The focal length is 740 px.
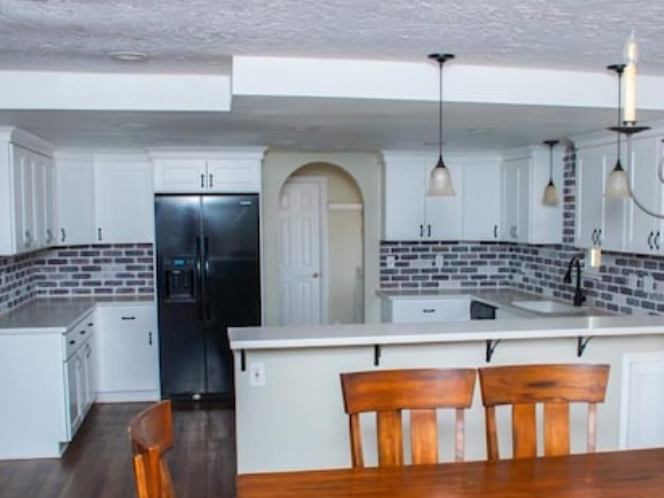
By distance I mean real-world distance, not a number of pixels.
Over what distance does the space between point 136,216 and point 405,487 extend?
4.96 meters

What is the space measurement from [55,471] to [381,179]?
3.77 meters

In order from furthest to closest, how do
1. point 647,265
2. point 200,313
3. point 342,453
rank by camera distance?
point 200,313
point 647,265
point 342,453

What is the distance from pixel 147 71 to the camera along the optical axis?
3966 millimetres

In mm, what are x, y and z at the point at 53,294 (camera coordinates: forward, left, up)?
(6712, 2429, -402)

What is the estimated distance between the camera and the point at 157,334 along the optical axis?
6.44 meters

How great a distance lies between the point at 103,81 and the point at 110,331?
2.92 meters

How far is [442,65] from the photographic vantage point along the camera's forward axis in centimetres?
356

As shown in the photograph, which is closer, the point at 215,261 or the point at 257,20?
the point at 257,20

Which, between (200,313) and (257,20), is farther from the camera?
(200,313)

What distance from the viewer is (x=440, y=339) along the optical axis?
3620 millimetres

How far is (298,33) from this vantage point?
303 centimetres

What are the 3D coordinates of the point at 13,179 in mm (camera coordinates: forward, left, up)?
(5122, 2100, 454)

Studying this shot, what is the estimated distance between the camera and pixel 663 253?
13.9 feet

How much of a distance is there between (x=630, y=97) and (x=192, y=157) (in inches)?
198

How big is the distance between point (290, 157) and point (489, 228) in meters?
2.09

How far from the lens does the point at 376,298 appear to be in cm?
711

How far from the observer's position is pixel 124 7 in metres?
2.72

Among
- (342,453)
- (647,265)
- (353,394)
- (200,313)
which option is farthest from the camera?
(200,313)

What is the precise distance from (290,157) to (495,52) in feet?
13.9

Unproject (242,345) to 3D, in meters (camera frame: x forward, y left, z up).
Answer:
(3.46, 0.41, -0.45)

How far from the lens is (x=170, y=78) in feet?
13.4

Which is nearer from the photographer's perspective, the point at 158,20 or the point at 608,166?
the point at 158,20
